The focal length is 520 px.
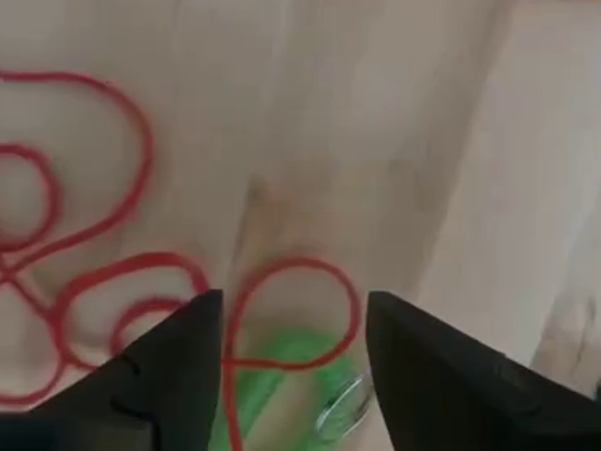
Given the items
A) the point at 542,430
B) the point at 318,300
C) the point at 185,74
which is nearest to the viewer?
the point at 542,430

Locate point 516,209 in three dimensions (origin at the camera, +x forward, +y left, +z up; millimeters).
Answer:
(141, -56, 4)

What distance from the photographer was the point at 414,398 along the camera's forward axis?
84 mm

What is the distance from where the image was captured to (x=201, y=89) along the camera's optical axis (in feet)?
0.38

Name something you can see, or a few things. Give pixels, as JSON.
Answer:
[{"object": "red bands", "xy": [52, 251]}, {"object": "metal ring", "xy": [330, 424]}]

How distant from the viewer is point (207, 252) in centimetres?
12.7

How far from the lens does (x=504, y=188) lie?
0.456ft

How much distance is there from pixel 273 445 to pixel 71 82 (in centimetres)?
10.9

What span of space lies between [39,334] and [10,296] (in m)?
0.01

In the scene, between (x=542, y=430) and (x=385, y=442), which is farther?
(x=385, y=442)

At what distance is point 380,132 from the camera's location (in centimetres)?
12.8

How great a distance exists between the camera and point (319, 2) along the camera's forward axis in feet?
0.38

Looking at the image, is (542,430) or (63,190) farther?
(63,190)

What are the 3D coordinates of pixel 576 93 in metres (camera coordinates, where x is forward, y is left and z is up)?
(0.135, -0.069, 0.033)

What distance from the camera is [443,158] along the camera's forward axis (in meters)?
0.13

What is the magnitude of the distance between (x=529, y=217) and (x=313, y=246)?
0.06 metres

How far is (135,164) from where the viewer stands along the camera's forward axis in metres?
0.12

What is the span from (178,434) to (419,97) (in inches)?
3.72
